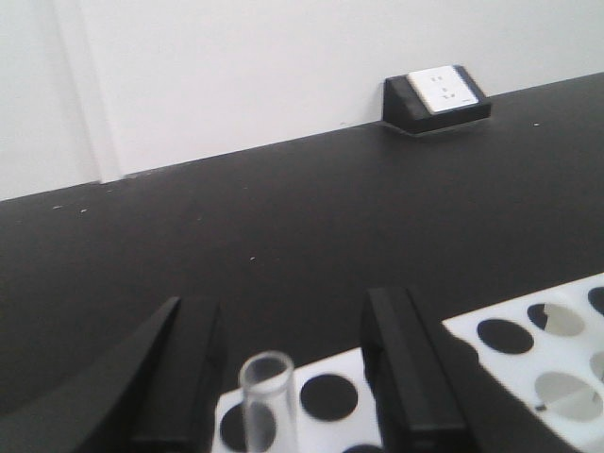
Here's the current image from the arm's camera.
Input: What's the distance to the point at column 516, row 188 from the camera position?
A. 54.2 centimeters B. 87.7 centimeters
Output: A. 54.2 centimeters
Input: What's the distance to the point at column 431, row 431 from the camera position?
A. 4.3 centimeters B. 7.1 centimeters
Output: B. 7.1 centimeters
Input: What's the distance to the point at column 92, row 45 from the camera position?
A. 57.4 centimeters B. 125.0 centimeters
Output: A. 57.4 centimeters
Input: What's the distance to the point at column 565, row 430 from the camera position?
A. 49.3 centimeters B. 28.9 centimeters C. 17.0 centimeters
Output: C. 17.0 centimeters
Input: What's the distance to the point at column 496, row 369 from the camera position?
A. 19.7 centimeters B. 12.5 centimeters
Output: A. 19.7 centimeters
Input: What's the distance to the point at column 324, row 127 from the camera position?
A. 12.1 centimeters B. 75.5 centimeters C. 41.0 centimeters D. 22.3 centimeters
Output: B. 75.5 centimeters
